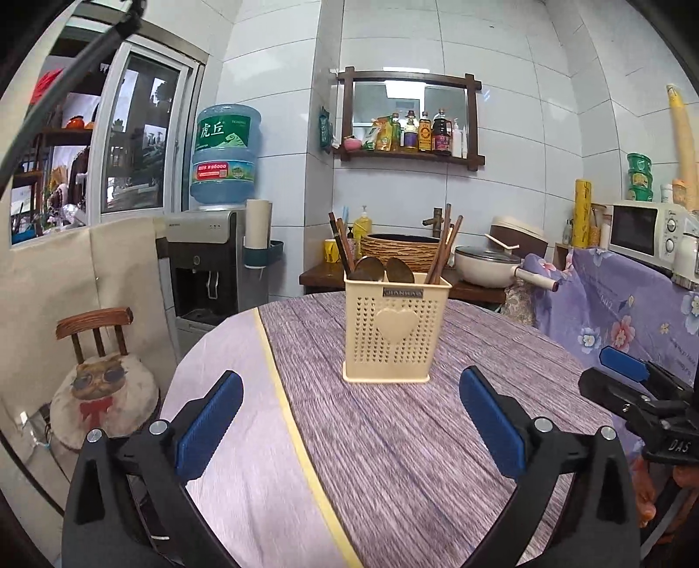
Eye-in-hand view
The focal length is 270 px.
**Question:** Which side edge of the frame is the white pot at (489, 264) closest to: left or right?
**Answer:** right

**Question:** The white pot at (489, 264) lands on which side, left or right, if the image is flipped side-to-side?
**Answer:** left

